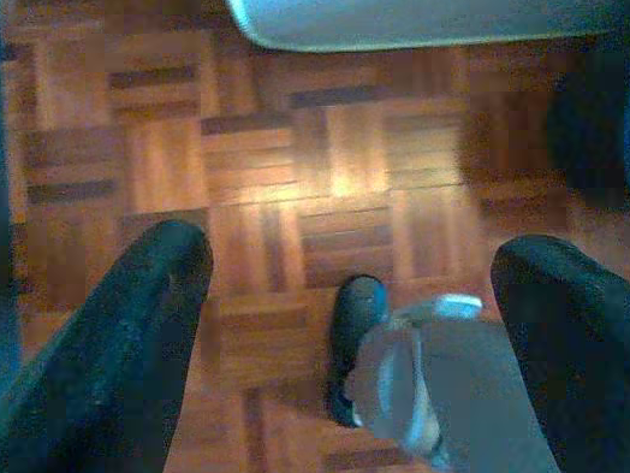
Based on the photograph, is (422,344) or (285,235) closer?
(422,344)

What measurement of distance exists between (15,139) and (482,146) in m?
0.601

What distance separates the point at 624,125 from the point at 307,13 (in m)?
0.361

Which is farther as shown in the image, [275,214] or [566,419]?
[275,214]

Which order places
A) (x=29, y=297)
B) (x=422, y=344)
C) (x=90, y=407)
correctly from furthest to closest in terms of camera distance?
(x=29, y=297) → (x=422, y=344) → (x=90, y=407)

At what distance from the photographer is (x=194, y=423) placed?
617 millimetres

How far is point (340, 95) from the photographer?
624 mm

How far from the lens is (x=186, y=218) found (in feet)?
2.044

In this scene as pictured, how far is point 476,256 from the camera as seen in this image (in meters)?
0.638

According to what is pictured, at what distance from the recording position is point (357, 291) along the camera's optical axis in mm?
605

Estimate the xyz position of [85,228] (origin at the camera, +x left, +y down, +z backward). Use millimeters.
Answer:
(292, -10, -619)

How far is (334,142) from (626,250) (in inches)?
16.48

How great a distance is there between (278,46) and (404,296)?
1.189 ft

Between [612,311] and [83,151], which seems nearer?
[612,311]

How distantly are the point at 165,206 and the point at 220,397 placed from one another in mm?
252

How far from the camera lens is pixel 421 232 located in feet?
2.075

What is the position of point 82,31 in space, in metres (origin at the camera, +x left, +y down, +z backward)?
(0.299, -0.262, -0.617)

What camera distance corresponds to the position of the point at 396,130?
627 millimetres

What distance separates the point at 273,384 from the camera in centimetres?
61.8

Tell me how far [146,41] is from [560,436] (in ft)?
2.158

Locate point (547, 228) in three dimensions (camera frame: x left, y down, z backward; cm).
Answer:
(-30.7, -1.1, -63.9)

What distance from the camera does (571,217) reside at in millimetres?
639

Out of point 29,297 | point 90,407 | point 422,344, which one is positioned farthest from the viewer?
point 29,297
